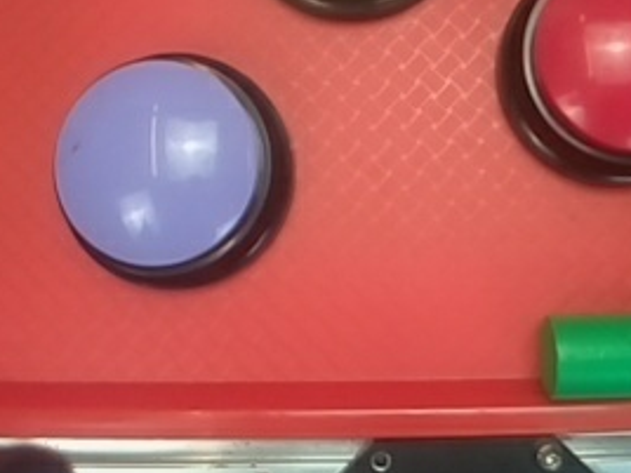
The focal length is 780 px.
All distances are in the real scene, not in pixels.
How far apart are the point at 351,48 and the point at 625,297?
0.463 feet

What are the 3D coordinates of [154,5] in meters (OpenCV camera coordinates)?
(-0.063, -0.089, 0.302)

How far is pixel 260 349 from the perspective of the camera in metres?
0.295

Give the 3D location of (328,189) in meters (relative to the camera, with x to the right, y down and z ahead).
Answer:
(0.004, -0.018, 0.295)

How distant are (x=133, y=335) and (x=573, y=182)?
0.176 meters

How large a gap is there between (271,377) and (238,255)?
49mm

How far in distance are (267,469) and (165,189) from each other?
110mm

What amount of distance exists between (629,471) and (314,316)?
0.132 m

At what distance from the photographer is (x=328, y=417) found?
0.278m

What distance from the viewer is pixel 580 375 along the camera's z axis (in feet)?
0.862

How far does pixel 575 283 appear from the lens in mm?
286

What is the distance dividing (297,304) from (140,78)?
99mm

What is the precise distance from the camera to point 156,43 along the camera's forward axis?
30.2 cm

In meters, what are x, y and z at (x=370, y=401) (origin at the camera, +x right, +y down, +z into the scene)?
(0.019, 0.059, 0.281)

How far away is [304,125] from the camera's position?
11.69 inches

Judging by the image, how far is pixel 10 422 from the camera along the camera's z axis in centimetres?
28.8

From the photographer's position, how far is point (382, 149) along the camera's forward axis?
29.4 centimetres

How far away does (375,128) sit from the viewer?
295 millimetres
